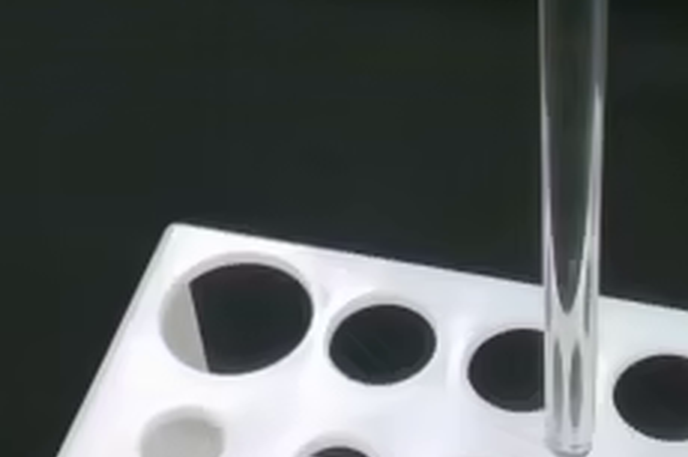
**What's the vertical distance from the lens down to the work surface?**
37.8 centimeters

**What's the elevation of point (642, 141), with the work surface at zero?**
0.0 centimeters

